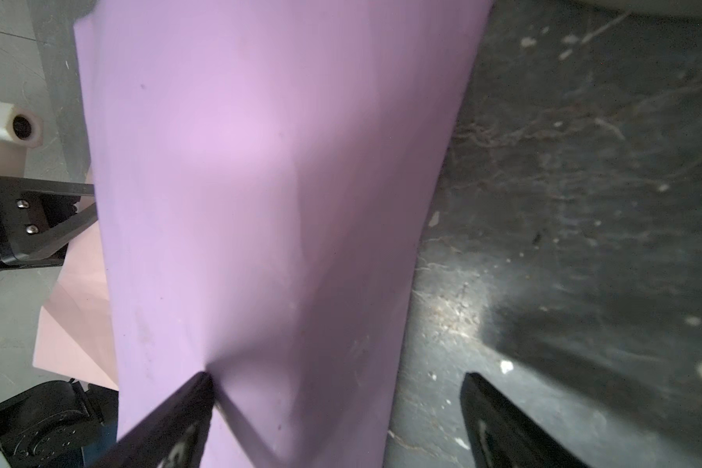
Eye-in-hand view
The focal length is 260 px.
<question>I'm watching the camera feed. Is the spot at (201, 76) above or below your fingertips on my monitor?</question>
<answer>above</answer>
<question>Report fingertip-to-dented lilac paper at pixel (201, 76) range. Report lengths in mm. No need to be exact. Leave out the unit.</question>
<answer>96</answer>
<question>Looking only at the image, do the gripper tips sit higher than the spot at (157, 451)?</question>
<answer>yes</answer>
